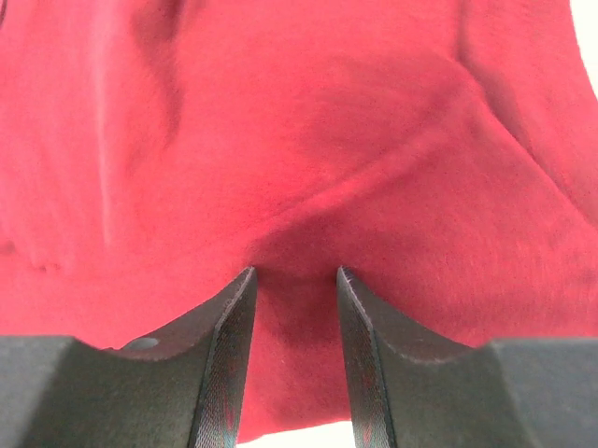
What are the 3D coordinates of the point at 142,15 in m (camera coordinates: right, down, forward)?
(-0.063, -0.085, 0.145)

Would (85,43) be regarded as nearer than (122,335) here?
Yes

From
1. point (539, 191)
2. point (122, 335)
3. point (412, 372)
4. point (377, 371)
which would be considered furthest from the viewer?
point (122, 335)

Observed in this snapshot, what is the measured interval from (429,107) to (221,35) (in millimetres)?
85

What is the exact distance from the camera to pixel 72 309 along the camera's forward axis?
18.8cm

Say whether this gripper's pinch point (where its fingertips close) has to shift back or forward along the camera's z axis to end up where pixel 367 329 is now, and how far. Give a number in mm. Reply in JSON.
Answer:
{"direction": "back", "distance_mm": 65}

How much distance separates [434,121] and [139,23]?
0.12 metres

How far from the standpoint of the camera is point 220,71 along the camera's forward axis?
0.15 m

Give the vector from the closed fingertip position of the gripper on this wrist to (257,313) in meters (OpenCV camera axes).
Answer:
(-0.017, 0.018, 0.009)

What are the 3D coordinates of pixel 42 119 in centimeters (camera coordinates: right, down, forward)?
(-12.5, -5.3, 17.7)

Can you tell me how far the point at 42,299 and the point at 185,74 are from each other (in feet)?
0.47

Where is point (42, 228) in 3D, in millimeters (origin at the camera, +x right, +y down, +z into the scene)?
(-132, 0, 187)

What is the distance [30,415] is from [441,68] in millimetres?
138

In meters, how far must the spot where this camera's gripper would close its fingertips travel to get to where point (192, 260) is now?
0.05

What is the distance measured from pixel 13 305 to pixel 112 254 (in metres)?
0.08

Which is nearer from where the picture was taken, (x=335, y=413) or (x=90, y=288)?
(x=335, y=413)

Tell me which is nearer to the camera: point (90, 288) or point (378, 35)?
point (378, 35)

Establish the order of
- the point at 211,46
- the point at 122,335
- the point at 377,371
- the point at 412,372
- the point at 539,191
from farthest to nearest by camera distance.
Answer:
1. the point at 122,335
2. the point at 211,46
3. the point at 539,191
4. the point at 377,371
5. the point at 412,372

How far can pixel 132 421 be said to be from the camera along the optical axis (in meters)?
0.05

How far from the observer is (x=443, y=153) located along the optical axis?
0.423ft

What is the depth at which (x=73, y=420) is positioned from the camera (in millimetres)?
36

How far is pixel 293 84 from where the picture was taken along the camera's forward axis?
139 millimetres

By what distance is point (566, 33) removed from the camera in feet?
0.37

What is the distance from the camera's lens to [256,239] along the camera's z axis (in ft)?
0.49

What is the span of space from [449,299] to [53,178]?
19.0 centimetres

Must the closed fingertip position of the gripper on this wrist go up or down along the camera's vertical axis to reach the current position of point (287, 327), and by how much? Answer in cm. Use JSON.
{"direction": "down", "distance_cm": 2.3}

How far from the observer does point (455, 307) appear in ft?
0.44
